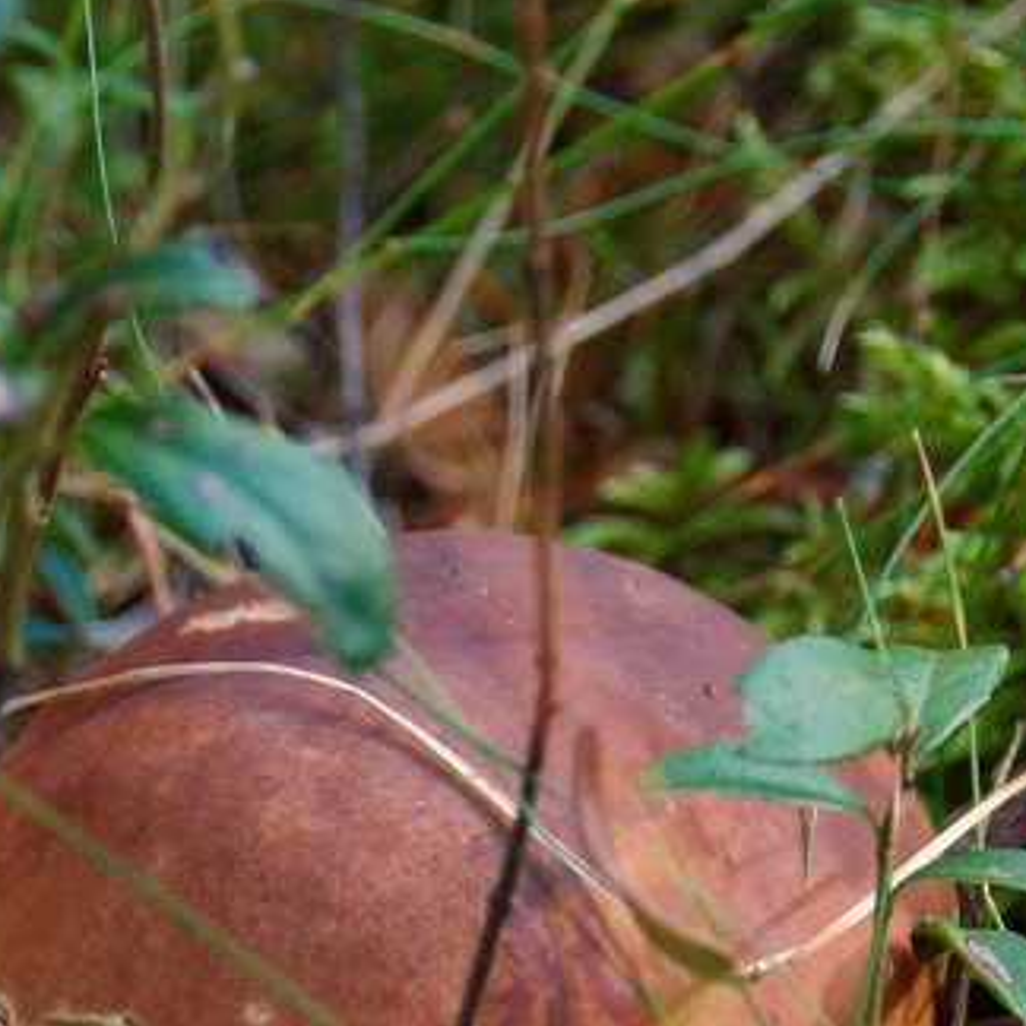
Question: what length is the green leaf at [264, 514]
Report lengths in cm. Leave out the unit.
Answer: 2.6

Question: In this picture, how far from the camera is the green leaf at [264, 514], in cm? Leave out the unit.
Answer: 26.0

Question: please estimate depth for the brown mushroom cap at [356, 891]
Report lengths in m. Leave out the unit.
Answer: 0.309

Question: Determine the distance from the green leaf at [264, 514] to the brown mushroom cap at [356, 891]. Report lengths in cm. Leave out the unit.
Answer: 5.6

